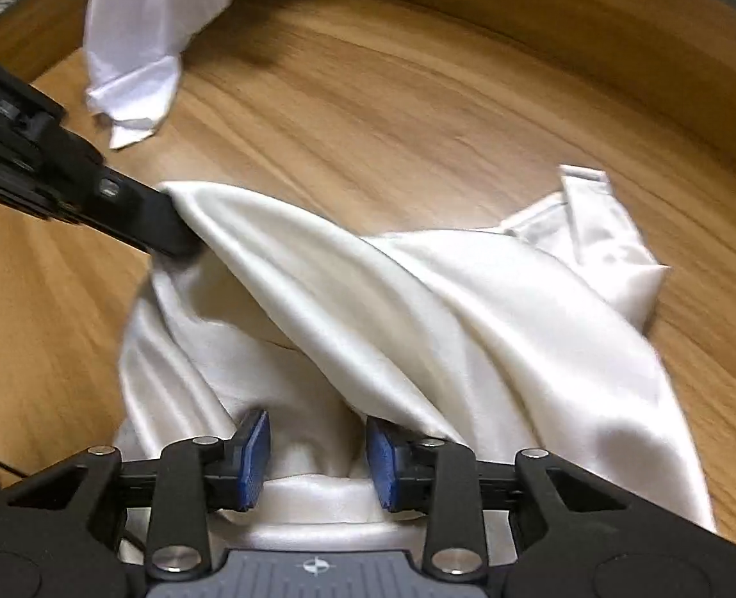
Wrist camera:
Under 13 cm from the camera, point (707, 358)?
nope

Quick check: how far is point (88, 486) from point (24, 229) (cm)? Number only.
47.7

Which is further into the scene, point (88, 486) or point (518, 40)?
point (518, 40)

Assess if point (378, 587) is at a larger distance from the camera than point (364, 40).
nope

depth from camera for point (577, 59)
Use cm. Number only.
39.8

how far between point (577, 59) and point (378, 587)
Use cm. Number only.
48.8

